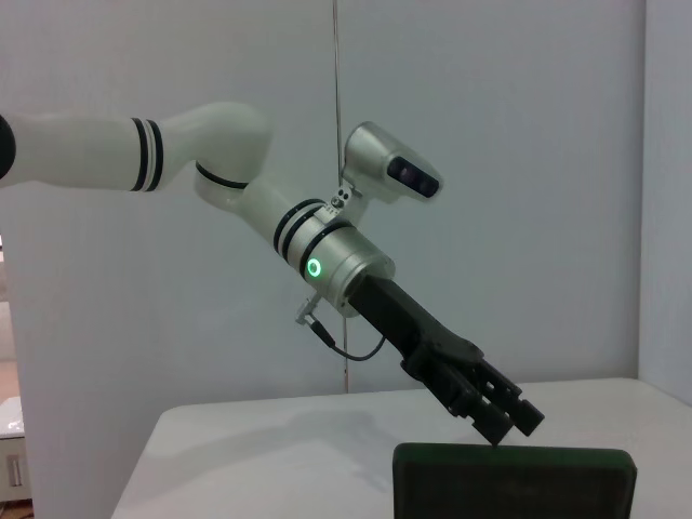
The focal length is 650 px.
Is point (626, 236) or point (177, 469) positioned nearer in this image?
point (177, 469)

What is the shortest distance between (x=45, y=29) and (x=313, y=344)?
45.9cm

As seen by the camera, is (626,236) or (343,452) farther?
(626,236)

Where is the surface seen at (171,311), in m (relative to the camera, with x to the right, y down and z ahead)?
(-0.215, 0.060, 0.776)

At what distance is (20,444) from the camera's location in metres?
2.038

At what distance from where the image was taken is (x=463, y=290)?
0.820m

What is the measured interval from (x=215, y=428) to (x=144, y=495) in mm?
147

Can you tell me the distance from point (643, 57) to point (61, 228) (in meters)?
0.710

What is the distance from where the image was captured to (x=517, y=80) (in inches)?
30.72

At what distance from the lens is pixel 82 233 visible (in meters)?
0.747

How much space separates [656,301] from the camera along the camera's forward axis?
810 millimetres

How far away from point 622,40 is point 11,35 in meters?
0.691

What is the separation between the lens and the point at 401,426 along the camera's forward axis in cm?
72.6

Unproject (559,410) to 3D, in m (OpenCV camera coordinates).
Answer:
(0.238, 0.172, 0.760)

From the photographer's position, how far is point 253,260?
30.59 inches

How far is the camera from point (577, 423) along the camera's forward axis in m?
0.720

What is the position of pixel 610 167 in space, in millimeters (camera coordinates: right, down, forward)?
(317, -116, 815)

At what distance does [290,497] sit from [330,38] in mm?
490

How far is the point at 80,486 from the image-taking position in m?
0.801

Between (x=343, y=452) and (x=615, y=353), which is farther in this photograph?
(x=615, y=353)

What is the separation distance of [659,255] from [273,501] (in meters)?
0.537
